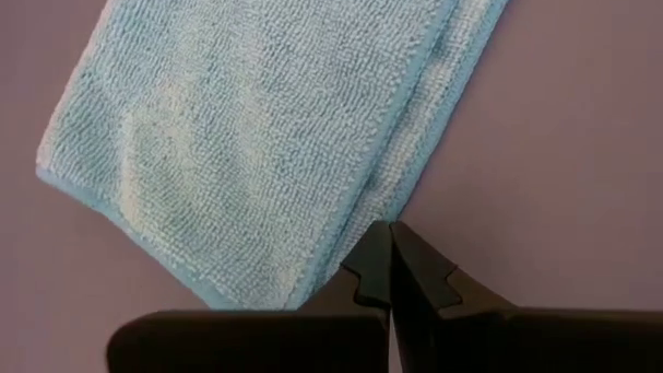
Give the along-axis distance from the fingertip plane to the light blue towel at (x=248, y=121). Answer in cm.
3.2 cm
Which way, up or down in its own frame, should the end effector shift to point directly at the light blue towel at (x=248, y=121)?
up
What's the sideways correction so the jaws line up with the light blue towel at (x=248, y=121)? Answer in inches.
left by 1.9 in
